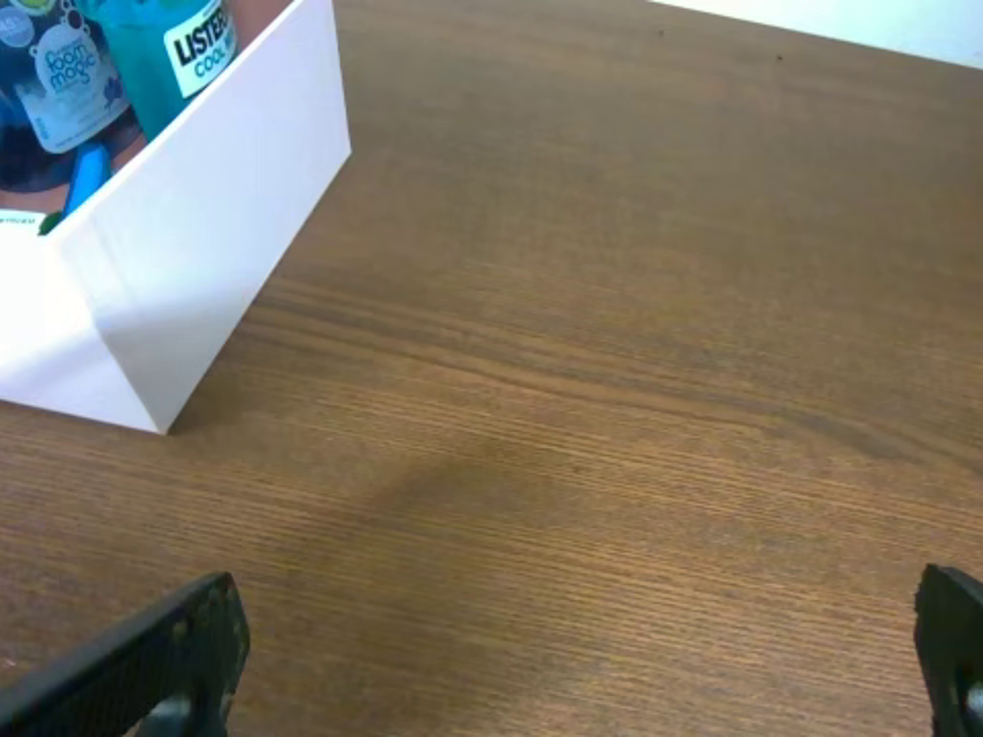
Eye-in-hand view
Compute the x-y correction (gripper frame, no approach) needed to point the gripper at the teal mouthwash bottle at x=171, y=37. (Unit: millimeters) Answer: Left 140 mm, up 80 mm.
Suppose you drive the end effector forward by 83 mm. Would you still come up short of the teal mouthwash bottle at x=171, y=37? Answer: Yes.
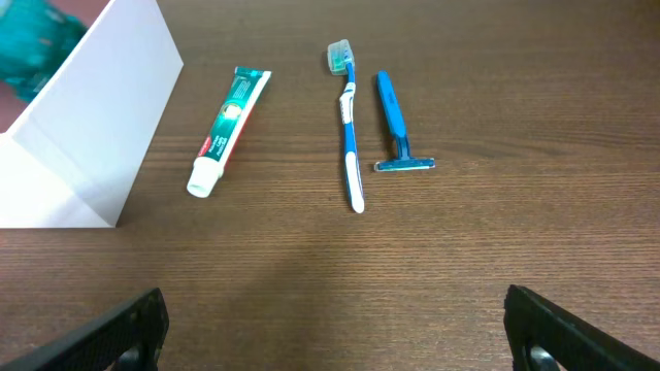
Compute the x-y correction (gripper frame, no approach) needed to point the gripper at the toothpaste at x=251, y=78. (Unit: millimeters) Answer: Left 72 mm, up 32 mm.
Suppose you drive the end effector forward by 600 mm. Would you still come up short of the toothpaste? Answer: No.
